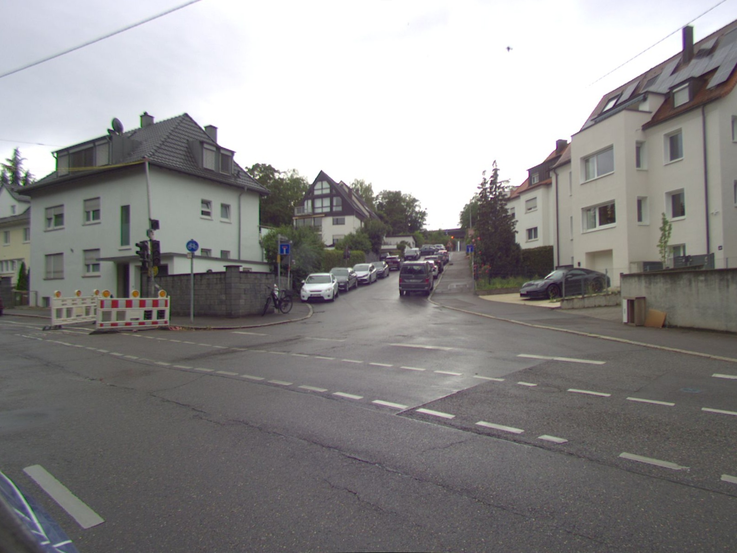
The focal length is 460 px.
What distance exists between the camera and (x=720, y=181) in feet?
67.6

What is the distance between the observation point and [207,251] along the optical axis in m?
28.4

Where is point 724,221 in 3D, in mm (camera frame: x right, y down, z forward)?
(16460, -2442, 20507)

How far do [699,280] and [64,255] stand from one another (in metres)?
32.3

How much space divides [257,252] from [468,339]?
23.0 m

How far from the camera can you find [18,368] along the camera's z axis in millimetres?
8774

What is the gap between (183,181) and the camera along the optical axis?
26.7 metres

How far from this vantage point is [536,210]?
43823mm

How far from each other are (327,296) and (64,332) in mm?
11833

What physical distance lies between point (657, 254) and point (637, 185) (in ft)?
12.4

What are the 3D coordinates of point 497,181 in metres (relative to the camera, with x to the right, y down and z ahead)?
(9.09, -6.49, 32.02)

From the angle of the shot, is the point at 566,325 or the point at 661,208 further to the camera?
the point at 661,208

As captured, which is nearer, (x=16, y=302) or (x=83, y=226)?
(x=83, y=226)

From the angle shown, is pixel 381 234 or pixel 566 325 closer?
pixel 566 325

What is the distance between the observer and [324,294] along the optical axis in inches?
959

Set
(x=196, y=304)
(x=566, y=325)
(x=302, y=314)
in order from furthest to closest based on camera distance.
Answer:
(x=302, y=314)
(x=196, y=304)
(x=566, y=325)

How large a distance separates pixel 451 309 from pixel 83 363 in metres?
14.5

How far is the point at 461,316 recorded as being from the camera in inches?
663

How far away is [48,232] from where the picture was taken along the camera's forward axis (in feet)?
99.0

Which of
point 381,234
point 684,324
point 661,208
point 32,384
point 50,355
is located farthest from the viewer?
point 381,234

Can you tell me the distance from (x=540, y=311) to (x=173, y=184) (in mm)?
20540

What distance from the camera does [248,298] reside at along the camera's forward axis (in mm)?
18152

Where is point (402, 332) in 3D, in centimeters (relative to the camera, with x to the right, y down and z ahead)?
(96, 153, 1276)
